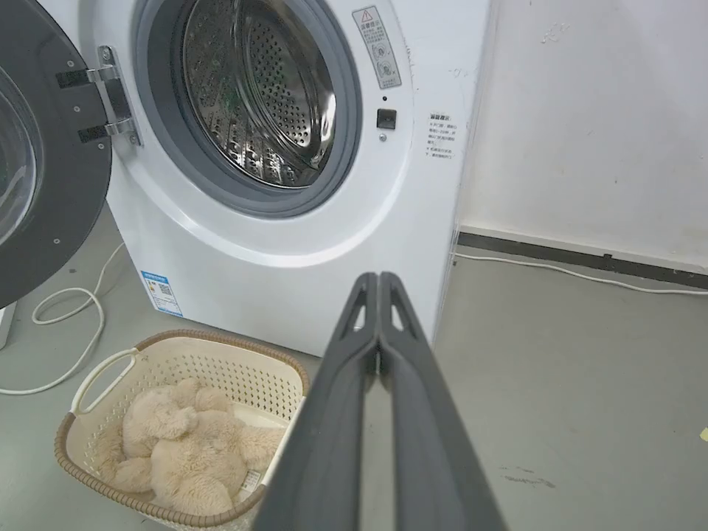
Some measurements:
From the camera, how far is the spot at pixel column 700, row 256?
Maybe 0.841 m.
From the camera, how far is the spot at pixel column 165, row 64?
Maybe 0.526 m.
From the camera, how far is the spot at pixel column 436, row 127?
Maybe 0.384 m.
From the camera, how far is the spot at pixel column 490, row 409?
Maybe 0.646 m.
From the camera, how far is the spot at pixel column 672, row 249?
Maybe 0.860 m.
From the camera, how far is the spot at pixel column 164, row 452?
Maybe 0.490 m.
